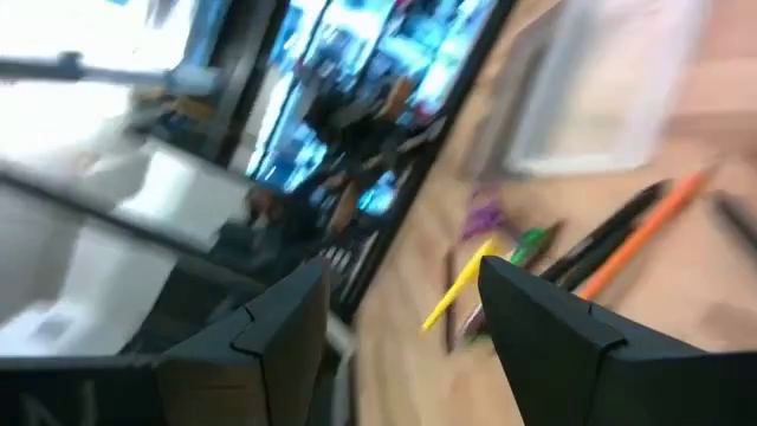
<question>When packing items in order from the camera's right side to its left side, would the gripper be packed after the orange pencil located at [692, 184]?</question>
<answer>yes</answer>
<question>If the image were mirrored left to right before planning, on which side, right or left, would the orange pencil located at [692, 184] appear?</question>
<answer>left</answer>
